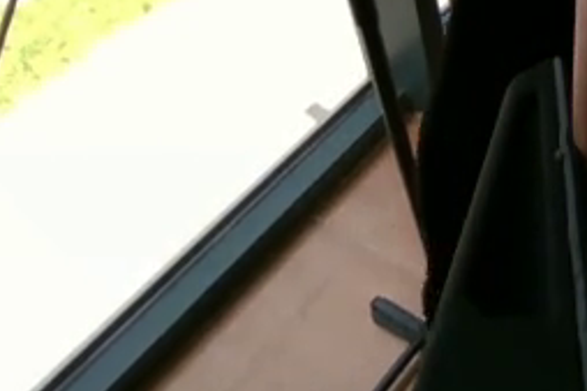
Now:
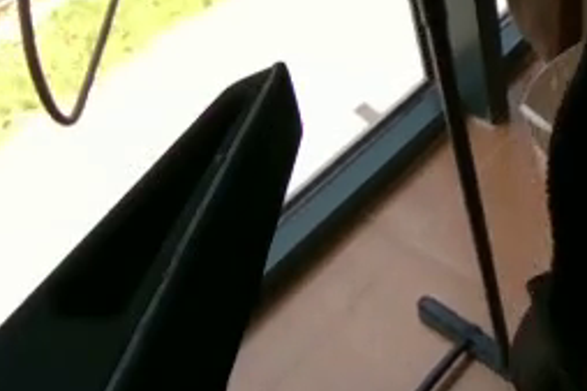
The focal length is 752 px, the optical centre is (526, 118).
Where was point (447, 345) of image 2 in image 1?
[402, 345]
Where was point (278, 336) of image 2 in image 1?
[235, 344]
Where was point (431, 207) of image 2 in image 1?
[379, 206]
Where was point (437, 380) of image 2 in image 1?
[394, 379]
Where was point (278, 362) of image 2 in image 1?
[236, 369]
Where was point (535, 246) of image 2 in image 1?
hidden
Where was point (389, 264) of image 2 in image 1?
[345, 265]
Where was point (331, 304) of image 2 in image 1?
[288, 308]
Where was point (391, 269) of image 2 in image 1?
[348, 270]
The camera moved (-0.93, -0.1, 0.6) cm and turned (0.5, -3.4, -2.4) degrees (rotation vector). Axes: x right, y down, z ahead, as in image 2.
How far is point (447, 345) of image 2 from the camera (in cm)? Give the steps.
Same point in image 1: (402, 345)
Lens distortion: small
Without the rotation = (402, 345) rotated by (-0.5, 3.4, 2.4) degrees = (438, 346)
Parallax in x = 438 - 447 = -9 px, too small to triangulate
Depth ≈ 139.6 cm
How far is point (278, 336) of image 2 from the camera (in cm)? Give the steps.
Same point in image 1: (235, 344)
Lens distortion: small
Without the rotation = (235, 344) rotated by (-0.5, 3.4, 2.4) degrees = (275, 335)
Parallax in x = 275 - 278 = -3 px, too small to triangulate
Depth ≈ 143.4 cm
